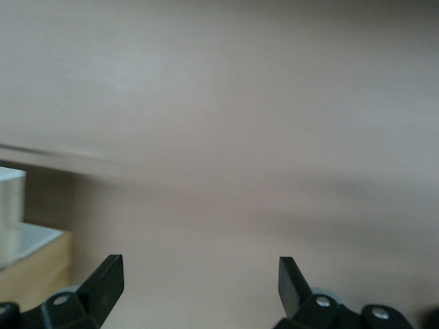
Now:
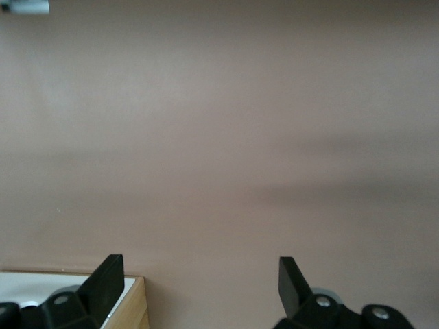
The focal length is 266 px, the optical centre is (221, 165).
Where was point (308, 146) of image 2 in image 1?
[251, 129]
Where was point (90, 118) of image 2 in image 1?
[42, 61]
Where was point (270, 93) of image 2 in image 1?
[224, 70]
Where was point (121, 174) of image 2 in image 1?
[64, 124]
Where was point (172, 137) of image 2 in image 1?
[121, 95]
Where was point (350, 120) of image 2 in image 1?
[296, 111]
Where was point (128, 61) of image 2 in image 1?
[90, 10]
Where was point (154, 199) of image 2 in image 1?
[93, 156]
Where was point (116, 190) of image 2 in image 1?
[56, 139]
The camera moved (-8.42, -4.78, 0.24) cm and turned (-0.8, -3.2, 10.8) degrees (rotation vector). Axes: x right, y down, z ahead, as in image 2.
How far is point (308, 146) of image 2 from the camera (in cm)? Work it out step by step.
Match in image 1: (251, 129)
Lens distortion: small
With the camera's turn undone = (251, 129) rotated by (0.8, 3.2, -10.8) degrees = (258, 119)
Parallax in x = 258 − 308 = -50 px
Pixels from centre = 258 − 221 = 37 px
Depth = (focal length × move right − pixels from centre × move ahead) ÷ parallax = (266 × (-8.42) − 37 × 0.24) ÷ (-50) = (-2239.72 − 8.88) ÷ (-50) = -2248.6 ÷ (-50) = 45.0 cm
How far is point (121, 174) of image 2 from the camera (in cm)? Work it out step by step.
Match in image 1: (64, 124)
Lens distortion: small
With the camera's turn undone = (64, 124) rotated by (0.8, 3.2, -10.8) degrees = (78, 149)
Parallax in x = 78 − 121 = -43 px
Pixels from centre = 78 − 221 = -143 px
Depth = (focal length × move right − pixels from centre × move ahead) ÷ parallax = (266 × (-8.42) − (-143) × 0.24) ÷ (-43) = (-2239.72 − (-34.32)) ÷ (-43) = -2205.4 ÷ (-43) = 51.3 cm
